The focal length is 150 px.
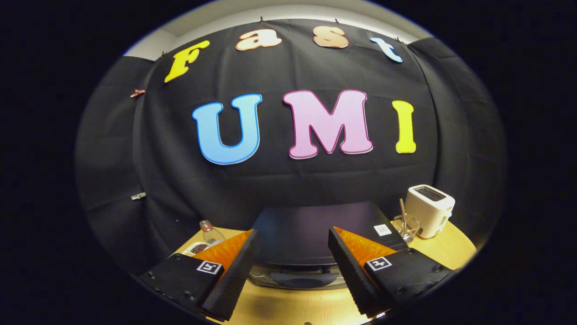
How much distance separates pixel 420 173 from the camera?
0.582 metres

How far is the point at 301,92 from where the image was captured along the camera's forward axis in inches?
21.30

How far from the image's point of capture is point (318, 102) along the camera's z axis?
547mm

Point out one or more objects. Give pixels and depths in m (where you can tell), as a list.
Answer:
- dark toaster oven (312, 235): 0.256 m
- wooden table (307, 308)
- pale wall (289, 8)

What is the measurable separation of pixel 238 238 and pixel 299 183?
489 mm

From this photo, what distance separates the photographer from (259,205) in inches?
24.16

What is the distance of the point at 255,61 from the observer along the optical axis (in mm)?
523

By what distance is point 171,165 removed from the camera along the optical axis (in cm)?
58.1

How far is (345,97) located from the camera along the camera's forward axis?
21.32 inches

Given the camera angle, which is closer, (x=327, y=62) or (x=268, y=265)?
(x=268, y=265)

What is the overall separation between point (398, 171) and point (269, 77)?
0.767 meters

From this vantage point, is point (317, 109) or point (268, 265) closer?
point (268, 265)

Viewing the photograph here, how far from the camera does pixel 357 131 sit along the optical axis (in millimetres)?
561

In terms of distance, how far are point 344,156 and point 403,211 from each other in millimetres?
348

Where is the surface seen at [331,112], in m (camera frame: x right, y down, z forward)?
(0.169, -0.230, 0.553)

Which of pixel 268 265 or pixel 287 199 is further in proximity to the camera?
pixel 287 199

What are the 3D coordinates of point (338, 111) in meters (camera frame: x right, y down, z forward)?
(0.202, -0.240, 0.551)

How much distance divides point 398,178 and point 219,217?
900 millimetres
